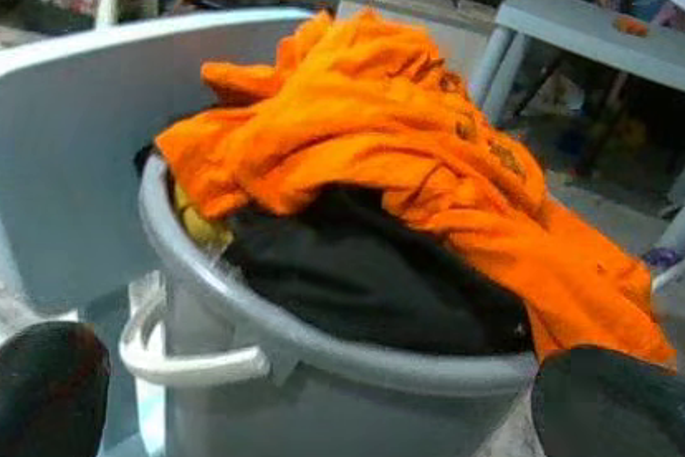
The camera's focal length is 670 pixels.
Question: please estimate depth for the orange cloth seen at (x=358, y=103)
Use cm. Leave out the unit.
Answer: 37.8

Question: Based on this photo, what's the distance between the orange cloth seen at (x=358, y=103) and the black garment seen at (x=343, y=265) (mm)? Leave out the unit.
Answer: 105

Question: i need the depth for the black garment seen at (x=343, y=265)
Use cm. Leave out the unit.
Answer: 33.6

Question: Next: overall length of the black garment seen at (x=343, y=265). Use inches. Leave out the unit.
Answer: 6.2

